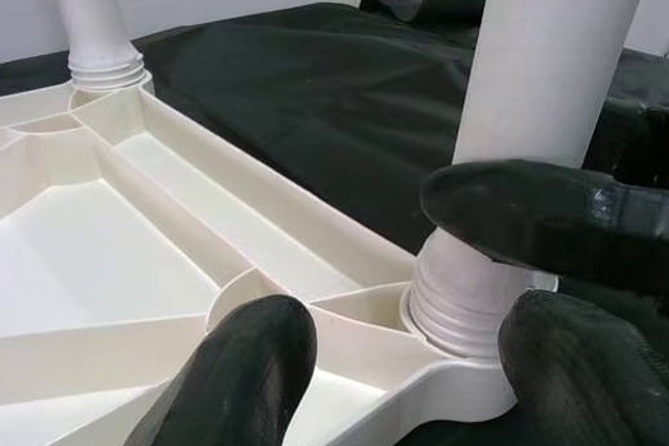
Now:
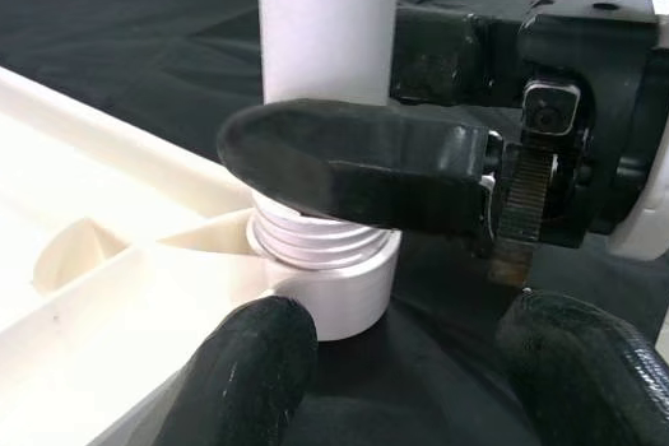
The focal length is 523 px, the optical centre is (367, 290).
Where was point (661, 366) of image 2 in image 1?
on the gripper
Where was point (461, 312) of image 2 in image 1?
hidden
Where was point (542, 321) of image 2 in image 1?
on the gripper
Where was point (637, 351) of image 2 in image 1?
on the gripper
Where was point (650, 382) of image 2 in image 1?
on the gripper
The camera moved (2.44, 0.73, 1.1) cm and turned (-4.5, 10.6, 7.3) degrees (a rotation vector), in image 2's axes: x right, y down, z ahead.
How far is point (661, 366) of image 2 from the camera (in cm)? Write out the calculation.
Match in image 1: it moves with the camera, so can't triangulate
Estimated depth ≈ 6.8 cm
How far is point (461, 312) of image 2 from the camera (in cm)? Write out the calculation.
Match in image 1: hidden, so can't triangulate
Estimated depth ≈ 17.8 cm
